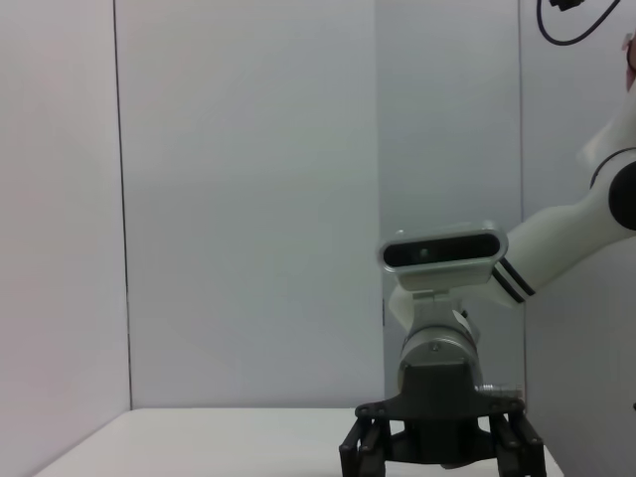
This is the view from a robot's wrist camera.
Query: Would the spot at pixel 219,317 be more than 2 m from the camera in this shot? Reply YES or NO.
Result: NO
Query: Camera distance of the spot at pixel 367,359 in meters? No need to be exact. Just the number.
Result: 0.87
Query: whats closer to the camera the spot at pixel 144,293 or the spot at pixel 431,191
Result: spot at pixel 144,293
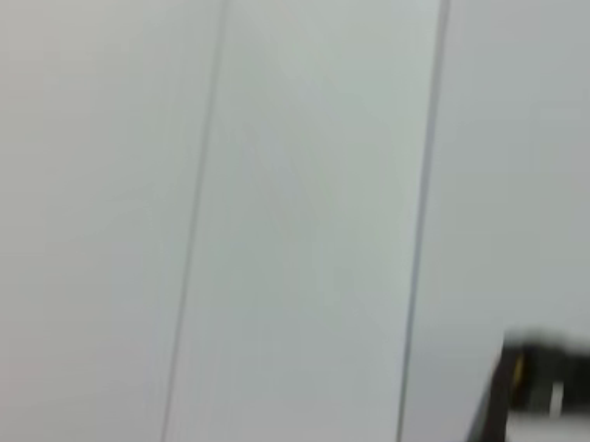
Query: Would the spot at pixel 6,92 be more than 1 m from the camera in this shot? Reply YES or NO.
Result: NO
Query: Camera distance of the spot at pixel 199,382 in meters? No need to be exact. Just the number.
Result: 0.66
Query: whats closer to the camera the spot at pixel 589,230 or the spot at pixel 106,329
Result: spot at pixel 106,329
